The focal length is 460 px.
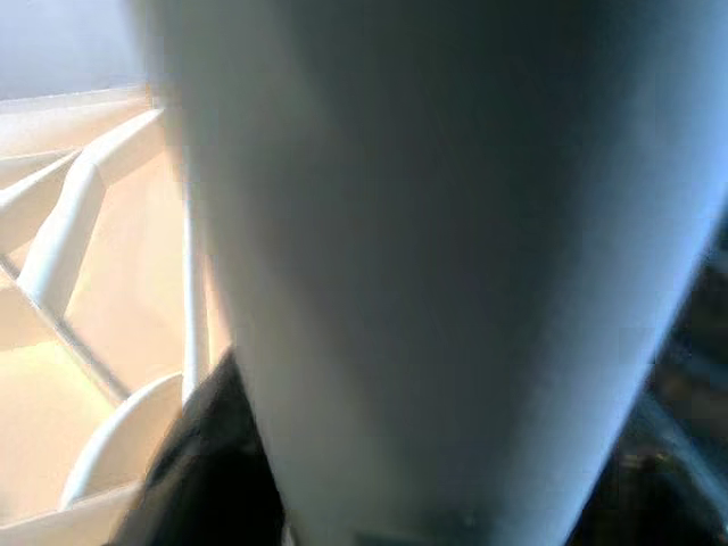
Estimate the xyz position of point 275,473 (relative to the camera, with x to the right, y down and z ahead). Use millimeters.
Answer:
(-12, 28, 63)

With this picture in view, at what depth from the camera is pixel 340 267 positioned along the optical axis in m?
0.048

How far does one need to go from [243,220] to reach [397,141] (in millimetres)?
19

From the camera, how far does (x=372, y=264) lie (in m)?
0.047

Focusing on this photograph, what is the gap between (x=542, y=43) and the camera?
0.123 feet

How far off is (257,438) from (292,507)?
0.038 ft

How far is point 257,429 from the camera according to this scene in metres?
0.062

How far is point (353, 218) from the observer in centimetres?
4.5

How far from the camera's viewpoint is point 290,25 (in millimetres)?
39

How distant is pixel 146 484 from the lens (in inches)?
2.28

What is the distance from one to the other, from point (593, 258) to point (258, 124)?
35mm

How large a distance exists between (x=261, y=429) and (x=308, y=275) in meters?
0.026

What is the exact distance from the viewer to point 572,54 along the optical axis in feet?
0.124

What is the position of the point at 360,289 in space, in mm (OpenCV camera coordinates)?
(0, 2, 48)

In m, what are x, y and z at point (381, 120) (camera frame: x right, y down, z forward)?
(0.002, -0.013, 0.041)

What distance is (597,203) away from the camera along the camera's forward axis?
0.043 meters

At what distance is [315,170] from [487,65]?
18 millimetres
